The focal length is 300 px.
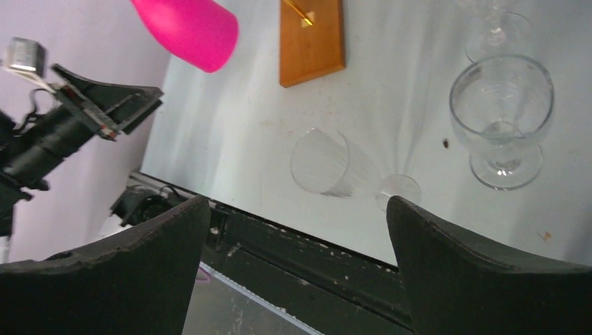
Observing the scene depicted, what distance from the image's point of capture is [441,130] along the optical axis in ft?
1.253

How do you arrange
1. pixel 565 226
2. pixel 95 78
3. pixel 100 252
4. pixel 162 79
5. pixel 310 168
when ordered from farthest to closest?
pixel 162 79 → pixel 95 78 → pixel 310 168 → pixel 565 226 → pixel 100 252

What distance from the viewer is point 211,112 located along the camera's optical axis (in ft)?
2.140

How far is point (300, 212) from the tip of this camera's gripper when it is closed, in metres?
0.336

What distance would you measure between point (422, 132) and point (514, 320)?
36.3 cm

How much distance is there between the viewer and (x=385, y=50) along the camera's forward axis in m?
0.445

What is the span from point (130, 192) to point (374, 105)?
17.33 inches

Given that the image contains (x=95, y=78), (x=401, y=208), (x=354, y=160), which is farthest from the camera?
(x=95, y=78)

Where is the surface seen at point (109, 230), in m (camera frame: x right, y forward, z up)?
(-0.318, 0.500, -0.105)

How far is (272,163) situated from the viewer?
0.531m

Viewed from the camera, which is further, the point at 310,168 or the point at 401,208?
the point at 310,168

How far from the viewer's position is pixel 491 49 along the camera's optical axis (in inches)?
14.27

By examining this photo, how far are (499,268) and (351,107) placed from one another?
1.352 ft

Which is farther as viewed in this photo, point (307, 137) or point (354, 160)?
point (307, 137)

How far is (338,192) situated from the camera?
448 millimetres

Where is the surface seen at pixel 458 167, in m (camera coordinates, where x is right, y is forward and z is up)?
(0.194, 0.364, 0.001)

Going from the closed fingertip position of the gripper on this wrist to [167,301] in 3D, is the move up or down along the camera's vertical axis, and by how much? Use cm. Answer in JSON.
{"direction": "down", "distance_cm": 2.8}

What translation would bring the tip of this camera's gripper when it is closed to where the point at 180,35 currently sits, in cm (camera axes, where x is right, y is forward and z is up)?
(-12.9, 17.8, 16.3)

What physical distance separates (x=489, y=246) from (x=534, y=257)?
0.034 feet

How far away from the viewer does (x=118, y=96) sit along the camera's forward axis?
15.47 inches

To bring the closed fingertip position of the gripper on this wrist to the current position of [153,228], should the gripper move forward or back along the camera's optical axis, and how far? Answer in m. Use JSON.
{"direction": "back", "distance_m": 0.048}

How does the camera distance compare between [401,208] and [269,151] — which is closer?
[401,208]

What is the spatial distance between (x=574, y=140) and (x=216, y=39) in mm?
402

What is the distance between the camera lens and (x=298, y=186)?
0.492 meters

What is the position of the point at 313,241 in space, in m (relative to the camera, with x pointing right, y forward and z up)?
(0.022, 0.460, -0.112)

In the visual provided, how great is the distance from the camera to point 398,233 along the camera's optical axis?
0.133 metres

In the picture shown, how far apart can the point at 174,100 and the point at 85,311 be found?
75.3cm
